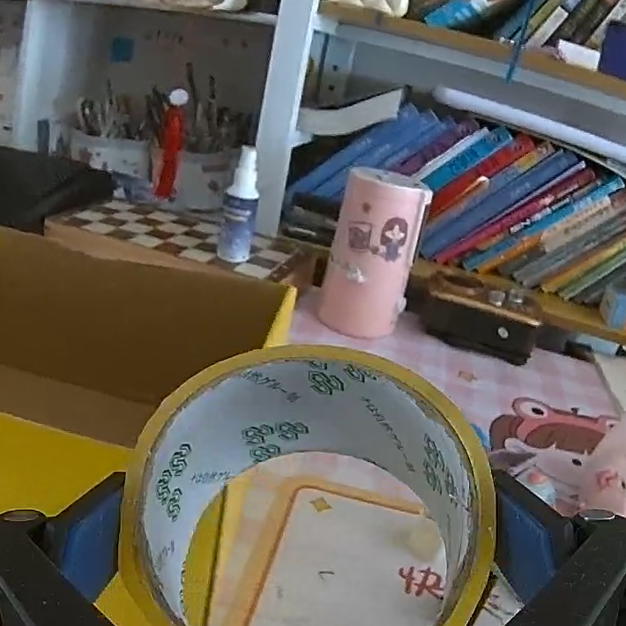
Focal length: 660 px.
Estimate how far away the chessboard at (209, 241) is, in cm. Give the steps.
True size: about 29.3 cm
Edges: (51, 217), (312, 258)
Apparent size = sqrt((312 - 51)^2 + (258 - 217)^2) = 264 px
Depth = focal length * true size / apparent size = 660 * 29.3 / 264 = 73.2 cm
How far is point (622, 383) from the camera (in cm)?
66.9
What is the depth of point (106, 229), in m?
0.673
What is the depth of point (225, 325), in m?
0.436
